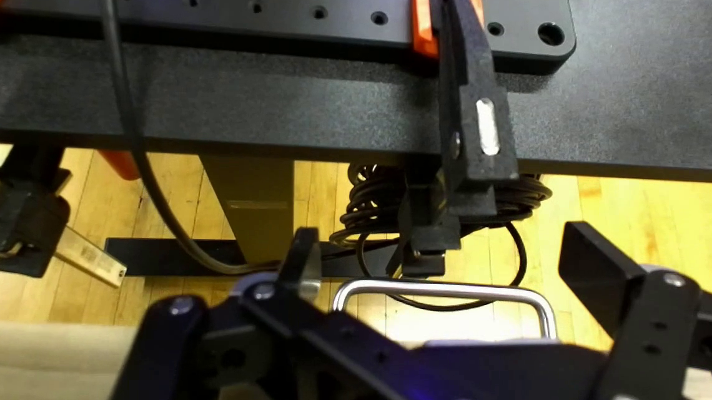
Determine whether the spot at <197, 329> is positioned at a distance of less than 69 millimetres from the camera. Reply YES or NO.
=> NO
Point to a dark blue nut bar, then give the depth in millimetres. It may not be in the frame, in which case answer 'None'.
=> None
how far is it the spot at <553, 123> to the spot at <142, 140>
=> Approx. 170 millimetres
Quick sanity check: the black platform at <636, 108> more than 140 millimetres out from the camera? Reply YES or NO. It may not be in the frame, in which case answer 'None'.
=> YES
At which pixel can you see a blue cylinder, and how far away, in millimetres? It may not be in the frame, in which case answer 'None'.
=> None
